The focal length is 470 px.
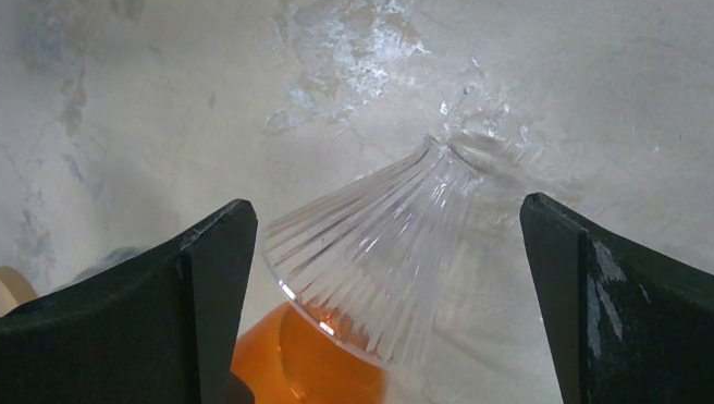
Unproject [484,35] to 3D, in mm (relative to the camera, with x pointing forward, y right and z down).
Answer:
(201, 56, -73)

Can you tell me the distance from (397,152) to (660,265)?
0.164 meters

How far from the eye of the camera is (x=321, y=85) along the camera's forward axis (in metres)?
0.260

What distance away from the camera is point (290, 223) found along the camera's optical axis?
0.293 meters

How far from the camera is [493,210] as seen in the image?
21.4 cm

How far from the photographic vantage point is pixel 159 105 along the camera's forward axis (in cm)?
35.3

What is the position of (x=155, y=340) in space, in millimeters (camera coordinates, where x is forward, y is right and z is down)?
(88, -36, 25)

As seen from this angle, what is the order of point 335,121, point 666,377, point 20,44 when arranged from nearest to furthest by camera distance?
1. point 666,377
2. point 335,121
3. point 20,44

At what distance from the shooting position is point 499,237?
0.215 meters

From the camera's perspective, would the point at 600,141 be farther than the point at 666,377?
Yes

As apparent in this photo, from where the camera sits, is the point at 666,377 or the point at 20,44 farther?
the point at 20,44

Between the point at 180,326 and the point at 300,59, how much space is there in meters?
0.198

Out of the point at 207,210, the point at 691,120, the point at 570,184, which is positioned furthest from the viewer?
the point at 207,210

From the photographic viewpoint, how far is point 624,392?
0.081 m

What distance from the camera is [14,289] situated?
30.0cm

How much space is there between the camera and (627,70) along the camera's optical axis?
171 mm

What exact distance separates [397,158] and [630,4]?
121mm

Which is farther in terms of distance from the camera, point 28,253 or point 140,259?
point 28,253

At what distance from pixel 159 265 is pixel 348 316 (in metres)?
0.191

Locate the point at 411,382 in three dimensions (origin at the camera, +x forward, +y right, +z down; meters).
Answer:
(0.260, 0.031, 0.099)

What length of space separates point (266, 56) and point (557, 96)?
17.0 cm

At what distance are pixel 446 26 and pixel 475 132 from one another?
0.164ft

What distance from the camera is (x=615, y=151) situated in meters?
0.179
